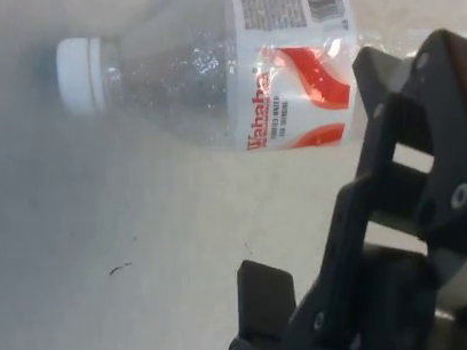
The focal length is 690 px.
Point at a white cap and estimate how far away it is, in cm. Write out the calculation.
Location: (78, 54)
Edge pixels: (57, 78), (101, 74)
Apparent size = √((101 - 57)² + (78 - 74)²) = 44 px
Physical size ≈ 1.8 cm
Depth = focal length × physical size / apparent size = 690 × 1.8 / 44 = 28.2 cm
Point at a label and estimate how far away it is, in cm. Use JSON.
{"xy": [292, 94], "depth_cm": 28.1}
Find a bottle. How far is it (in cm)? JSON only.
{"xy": [240, 65], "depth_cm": 27.4}
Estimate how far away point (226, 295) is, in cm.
44.3
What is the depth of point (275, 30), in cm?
27.5
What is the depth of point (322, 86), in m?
0.281
